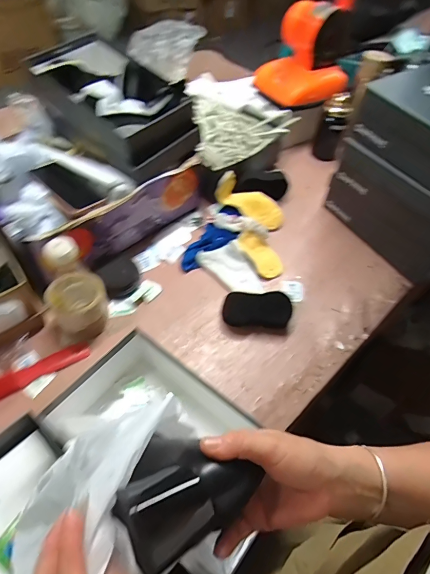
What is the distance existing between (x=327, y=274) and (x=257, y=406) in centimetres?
35.5

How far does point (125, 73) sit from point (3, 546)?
2.610ft

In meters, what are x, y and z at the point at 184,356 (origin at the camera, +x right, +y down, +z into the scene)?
(-0.053, 0.120, 0.635)

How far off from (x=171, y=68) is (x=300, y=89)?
0.376 meters

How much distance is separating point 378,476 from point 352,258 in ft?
1.955

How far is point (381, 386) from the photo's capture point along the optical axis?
1162 millimetres

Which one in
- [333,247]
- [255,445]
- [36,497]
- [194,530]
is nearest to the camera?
[194,530]

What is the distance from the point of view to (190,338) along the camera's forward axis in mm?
657

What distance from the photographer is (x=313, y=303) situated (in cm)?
71.3

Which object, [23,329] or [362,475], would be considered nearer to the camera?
[362,475]

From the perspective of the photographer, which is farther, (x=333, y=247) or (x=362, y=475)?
(x=333, y=247)

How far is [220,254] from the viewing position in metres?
0.757

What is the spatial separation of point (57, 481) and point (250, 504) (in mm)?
238

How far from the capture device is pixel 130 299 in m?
0.692

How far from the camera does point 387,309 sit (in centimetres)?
70.8

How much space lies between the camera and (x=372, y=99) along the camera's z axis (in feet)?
2.216

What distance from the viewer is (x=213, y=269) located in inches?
29.31

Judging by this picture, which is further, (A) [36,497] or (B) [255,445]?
(A) [36,497]

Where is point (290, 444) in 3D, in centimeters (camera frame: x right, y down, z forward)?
(6.0, 12.5, 29.2)

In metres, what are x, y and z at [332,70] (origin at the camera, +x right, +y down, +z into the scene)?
(0.291, -0.537, 0.913)

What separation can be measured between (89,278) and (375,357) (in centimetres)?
86.9

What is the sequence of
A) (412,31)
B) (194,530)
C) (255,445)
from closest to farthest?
(194,530) → (255,445) → (412,31)

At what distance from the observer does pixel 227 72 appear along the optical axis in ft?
4.491
